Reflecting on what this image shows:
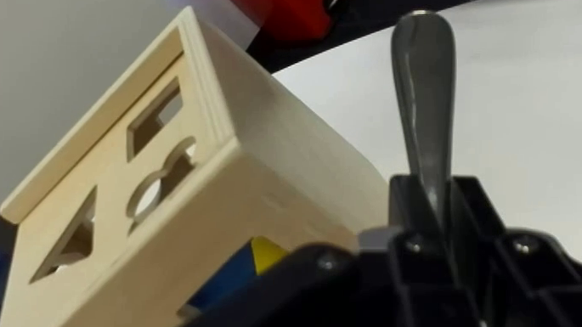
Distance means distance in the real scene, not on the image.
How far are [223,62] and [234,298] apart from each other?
0.15m

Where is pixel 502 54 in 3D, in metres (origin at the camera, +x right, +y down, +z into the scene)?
(0.114, -0.059, 0.331)

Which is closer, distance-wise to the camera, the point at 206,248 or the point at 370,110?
the point at 206,248

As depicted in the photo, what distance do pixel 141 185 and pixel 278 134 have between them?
0.184ft

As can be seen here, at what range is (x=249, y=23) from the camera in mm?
2232

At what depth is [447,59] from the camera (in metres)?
0.17

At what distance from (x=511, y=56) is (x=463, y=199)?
200 millimetres

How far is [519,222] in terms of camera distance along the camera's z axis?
26.3 centimetres

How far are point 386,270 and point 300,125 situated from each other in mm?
150

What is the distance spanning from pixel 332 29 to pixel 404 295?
204.2 centimetres

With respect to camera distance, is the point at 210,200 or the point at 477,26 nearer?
the point at 210,200

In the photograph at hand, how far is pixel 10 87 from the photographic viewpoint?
4.922ft

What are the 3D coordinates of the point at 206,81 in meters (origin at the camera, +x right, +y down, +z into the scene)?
(-0.029, -0.029, 0.217)

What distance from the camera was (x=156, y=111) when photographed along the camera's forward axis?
11.28 inches

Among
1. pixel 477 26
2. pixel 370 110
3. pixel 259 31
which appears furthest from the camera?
pixel 259 31

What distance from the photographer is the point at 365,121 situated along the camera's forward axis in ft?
1.25

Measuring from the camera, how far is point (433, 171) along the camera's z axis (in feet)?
0.56

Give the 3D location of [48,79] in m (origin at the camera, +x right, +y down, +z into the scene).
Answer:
(-0.588, -0.205, 1.539)

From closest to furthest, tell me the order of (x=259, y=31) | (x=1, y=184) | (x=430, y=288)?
(x=430, y=288), (x=1, y=184), (x=259, y=31)

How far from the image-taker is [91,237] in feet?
0.93

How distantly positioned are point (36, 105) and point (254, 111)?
4.751ft

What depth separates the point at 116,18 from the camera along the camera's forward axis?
1.60m

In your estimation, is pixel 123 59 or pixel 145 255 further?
pixel 123 59
